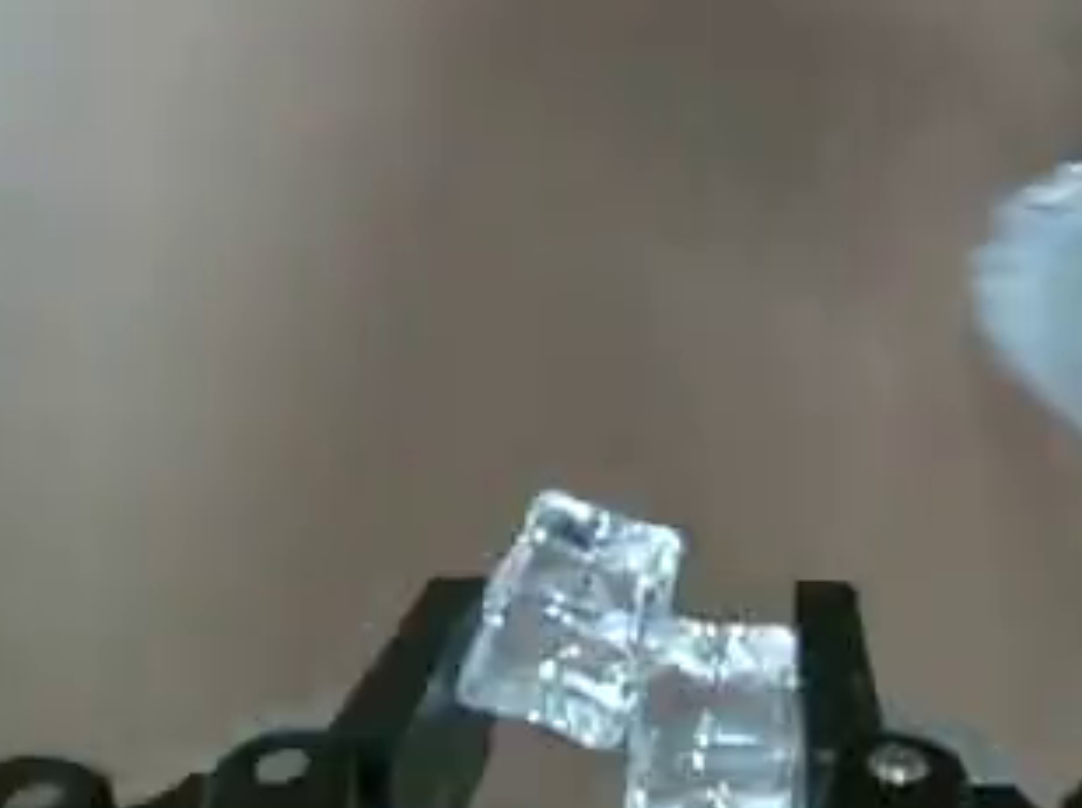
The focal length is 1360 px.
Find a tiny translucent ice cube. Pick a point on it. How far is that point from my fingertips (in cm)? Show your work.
Where the fingertips would meet: pixel (641, 648), depth ≈ 15.6 cm
Tiny translucent ice cube: pixel (586, 575), depth ≈ 14.9 cm
Ahead = object depth − fingertip depth = 14.9 − 15.6 = -0.7 cm
Right of the fingertips ≈ -0.6 cm
Down from the fingertips ≈ -1.0 cm
Straight-line distance = √(ahead² + right² + down²) = √((-0.7)² + (-0.6)² + (-1.0)²) = 1.4 cm
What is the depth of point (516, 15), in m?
0.448
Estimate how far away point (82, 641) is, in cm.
45.9
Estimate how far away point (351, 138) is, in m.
0.445
